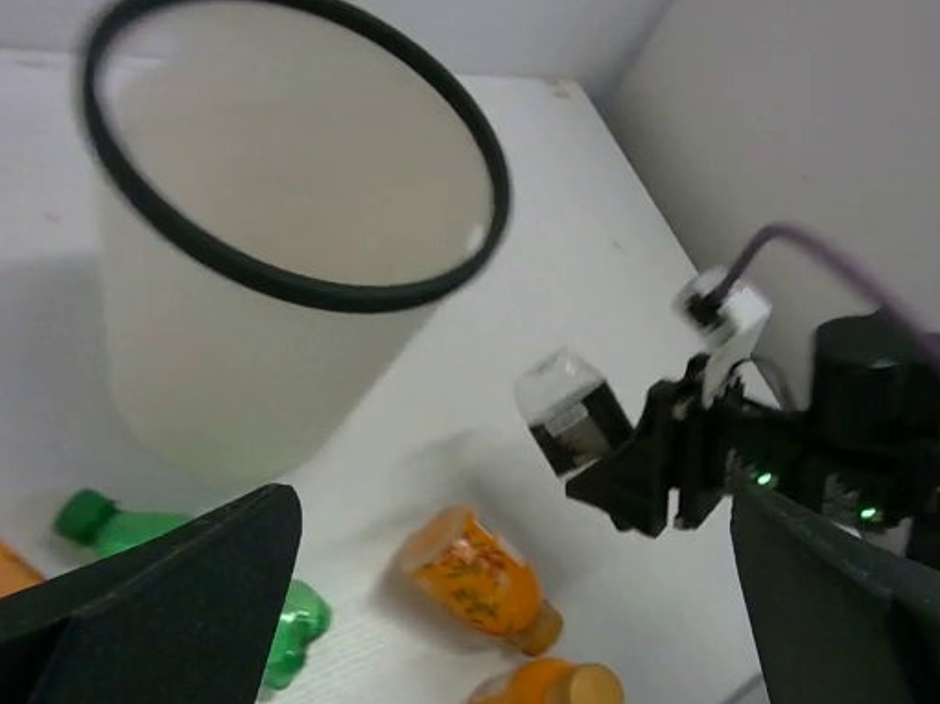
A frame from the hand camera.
**Question:** If the yellow cap at pixel [587, 701] and the green bottle at pixel [91, 520] were packed into a tray keeping their left-to-right order from the photo, which end would the green bottle at pixel [91, 520] go in, left or right?
**Answer:** Left

**Question:** Going left to right through the image, is the green bottle at pixel [91, 520] the first of the yellow cap at pixel [587, 701] and the green bottle at pixel [91, 520] you would count?
**Answer:** Yes

